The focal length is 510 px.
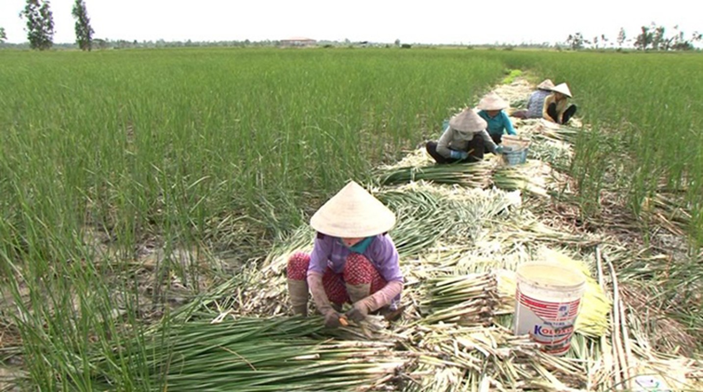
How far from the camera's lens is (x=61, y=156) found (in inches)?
100

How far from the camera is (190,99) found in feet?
14.0

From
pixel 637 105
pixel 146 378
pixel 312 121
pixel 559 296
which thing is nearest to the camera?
pixel 146 378

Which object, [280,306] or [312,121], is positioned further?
[312,121]

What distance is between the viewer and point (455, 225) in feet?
8.30

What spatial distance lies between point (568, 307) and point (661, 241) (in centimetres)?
136

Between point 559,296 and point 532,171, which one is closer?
point 559,296

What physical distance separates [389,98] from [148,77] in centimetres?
339

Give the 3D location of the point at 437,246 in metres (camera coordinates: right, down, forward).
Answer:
(0.40, 0.23, 2.35)

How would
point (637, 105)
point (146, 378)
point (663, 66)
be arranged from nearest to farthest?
point (146, 378), point (637, 105), point (663, 66)

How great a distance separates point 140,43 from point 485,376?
75.1 meters

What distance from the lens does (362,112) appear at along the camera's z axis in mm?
4320

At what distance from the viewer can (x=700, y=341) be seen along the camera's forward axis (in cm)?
182

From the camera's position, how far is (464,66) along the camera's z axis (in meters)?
10.2

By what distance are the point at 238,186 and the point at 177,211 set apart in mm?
606

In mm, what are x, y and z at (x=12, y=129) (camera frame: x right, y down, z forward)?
(-1766, -348, 2668)

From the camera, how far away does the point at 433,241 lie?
2381 millimetres

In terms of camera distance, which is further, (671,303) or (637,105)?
(637,105)

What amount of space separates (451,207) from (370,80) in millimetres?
3922

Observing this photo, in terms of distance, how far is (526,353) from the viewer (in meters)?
1.53

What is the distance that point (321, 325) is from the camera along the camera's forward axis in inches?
62.9

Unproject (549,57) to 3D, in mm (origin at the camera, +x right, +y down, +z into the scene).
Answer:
(6985, -4914, 18125)

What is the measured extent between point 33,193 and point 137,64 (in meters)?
8.93
